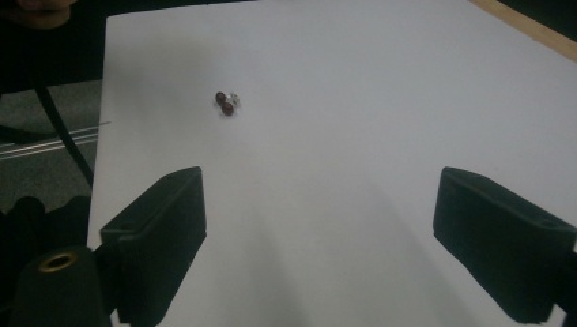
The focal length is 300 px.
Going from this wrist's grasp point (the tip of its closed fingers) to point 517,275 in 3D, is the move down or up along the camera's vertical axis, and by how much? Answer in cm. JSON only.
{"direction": "down", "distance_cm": 2.0}

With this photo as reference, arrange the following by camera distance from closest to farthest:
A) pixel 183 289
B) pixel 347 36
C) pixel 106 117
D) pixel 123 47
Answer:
pixel 183 289
pixel 106 117
pixel 123 47
pixel 347 36

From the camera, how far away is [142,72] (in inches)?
11.75

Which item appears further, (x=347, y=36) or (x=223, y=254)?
(x=347, y=36)

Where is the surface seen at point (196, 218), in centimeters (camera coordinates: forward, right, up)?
(8.6, -2.7, -1.6)

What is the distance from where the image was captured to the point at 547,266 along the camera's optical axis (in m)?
0.06

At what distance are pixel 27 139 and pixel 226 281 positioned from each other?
1525 millimetres

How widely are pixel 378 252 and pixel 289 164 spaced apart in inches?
3.56

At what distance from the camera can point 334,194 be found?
0.21m

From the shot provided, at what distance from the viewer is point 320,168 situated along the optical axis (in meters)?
0.23

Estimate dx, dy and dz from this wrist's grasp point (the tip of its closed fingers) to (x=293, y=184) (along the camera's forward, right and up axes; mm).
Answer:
(104, -5, -9)

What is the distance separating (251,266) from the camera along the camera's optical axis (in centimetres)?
17.6

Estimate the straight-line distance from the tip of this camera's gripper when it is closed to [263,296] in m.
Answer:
0.09

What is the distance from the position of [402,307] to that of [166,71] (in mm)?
291

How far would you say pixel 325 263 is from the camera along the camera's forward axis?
17.9cm

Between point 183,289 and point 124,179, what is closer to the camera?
point 183,289

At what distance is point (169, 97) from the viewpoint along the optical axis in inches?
10.85

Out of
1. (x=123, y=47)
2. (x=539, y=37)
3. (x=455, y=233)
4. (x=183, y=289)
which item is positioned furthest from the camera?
(x=539, y=37)

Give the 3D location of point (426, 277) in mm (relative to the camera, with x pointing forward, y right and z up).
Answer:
(176, 83, -68)

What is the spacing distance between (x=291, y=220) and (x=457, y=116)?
0.631 ft

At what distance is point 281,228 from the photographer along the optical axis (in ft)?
0.63

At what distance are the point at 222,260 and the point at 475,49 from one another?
1.246 feet

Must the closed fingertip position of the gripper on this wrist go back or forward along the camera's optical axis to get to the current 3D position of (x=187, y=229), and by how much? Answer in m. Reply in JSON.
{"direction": "back", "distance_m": 0.031}

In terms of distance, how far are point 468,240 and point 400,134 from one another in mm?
186

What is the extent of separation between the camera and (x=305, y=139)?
24.7 centimetres

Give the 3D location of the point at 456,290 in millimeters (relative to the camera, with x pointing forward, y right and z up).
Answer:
(171, 98, -74)

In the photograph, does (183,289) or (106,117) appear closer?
(183,289)
